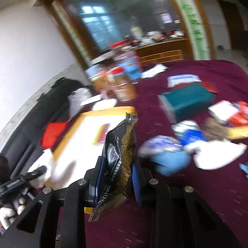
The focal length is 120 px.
Query: Give me the range from the camera to the teal box at (187, 99). Measure in cm. Digits only.
Result: 26.9
Query: Is distance camera to the point at (38, 80) smaller than 50 centimetres?
Result: No.
Query: depth from camera for the point at (93, 142)
Measure in cm. Digits only.
Result: 35.2
Query: Can you see whether the point at (64, 166) or the point at (189, 41) is farther from the camera?
Result: point at (189, 41)
